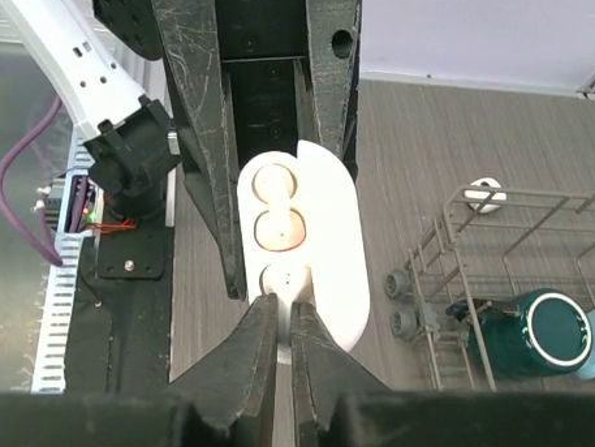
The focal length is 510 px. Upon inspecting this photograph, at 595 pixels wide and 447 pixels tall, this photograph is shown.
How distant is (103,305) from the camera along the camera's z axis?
52.1 centimetres

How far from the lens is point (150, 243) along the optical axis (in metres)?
0.56

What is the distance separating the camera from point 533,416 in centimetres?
3.3

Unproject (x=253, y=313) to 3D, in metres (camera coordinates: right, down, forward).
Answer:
(-0.011, 0.022, 0.126)

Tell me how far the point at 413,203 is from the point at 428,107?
184mm

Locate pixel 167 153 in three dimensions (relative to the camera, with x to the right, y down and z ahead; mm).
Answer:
(-126, -67, 494)

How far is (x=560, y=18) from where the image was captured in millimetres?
799

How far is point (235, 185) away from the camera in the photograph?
165 millimetres

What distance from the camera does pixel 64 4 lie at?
0.43 m

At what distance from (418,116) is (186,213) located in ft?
1.22

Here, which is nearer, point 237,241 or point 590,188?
point 237,241

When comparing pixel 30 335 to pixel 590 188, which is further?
pixel 590 188

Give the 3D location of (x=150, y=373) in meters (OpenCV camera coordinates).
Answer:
(-0.146, 0.148, 0.496)

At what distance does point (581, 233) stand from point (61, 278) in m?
0.66

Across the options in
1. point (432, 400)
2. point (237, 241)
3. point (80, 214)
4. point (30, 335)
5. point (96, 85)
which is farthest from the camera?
point (80, 214)

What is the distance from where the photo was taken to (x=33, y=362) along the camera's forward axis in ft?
1.58

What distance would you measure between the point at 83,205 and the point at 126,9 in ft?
1.09

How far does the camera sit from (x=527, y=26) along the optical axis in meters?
0.81

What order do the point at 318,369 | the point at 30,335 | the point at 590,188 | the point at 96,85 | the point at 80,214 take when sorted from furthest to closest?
the point at 590,188 > the point at 80,214 > the point at 30,335 > the point at 96,85 > the point at 318,369

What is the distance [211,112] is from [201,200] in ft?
0.15

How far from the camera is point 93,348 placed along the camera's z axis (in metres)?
0.50

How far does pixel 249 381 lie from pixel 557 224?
71.4cm

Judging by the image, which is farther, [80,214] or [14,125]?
[14,125]
